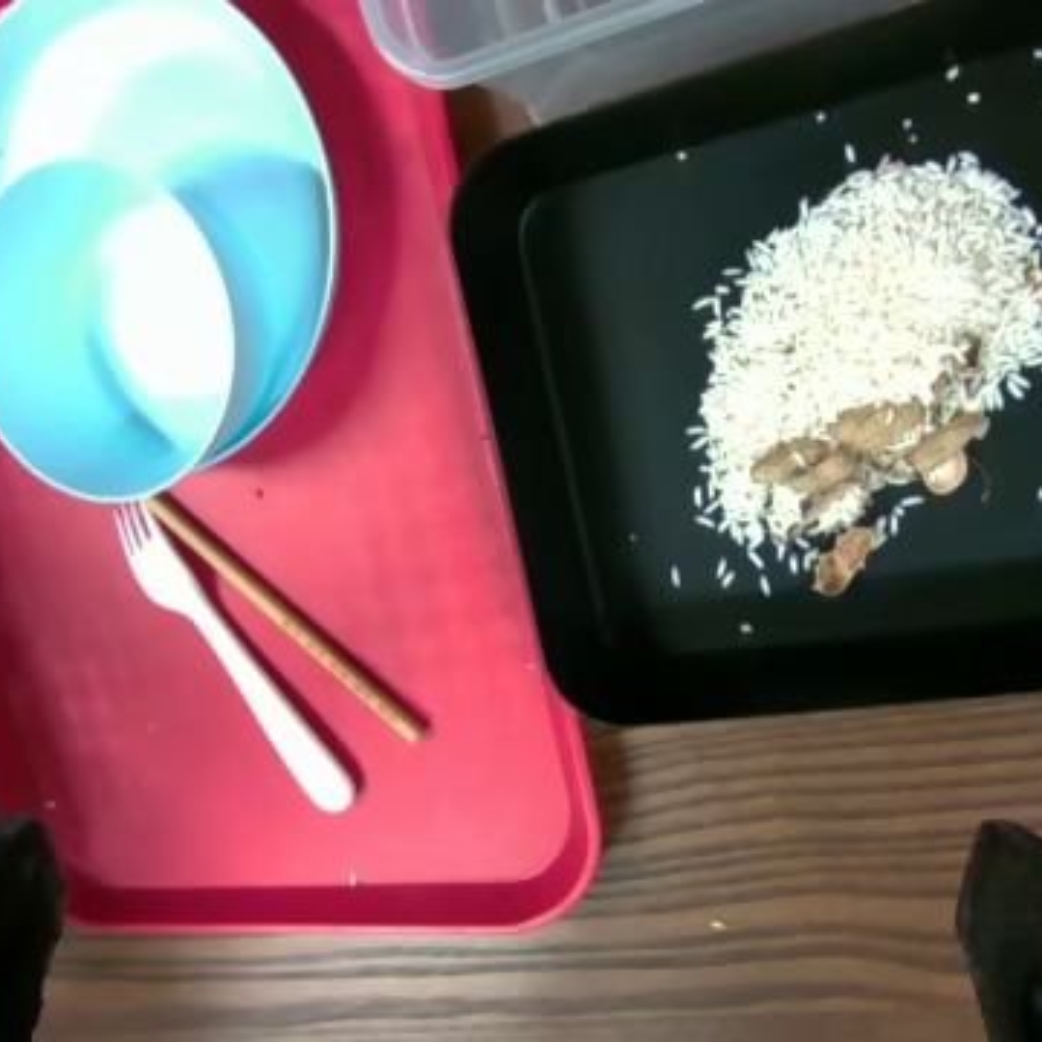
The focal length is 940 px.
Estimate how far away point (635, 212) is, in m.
0.31
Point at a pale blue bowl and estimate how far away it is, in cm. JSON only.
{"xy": [96, 322], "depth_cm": 38.0}
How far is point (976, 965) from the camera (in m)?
0.09
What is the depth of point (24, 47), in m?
0.36
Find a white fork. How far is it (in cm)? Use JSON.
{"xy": [160, 568], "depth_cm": 39.2}
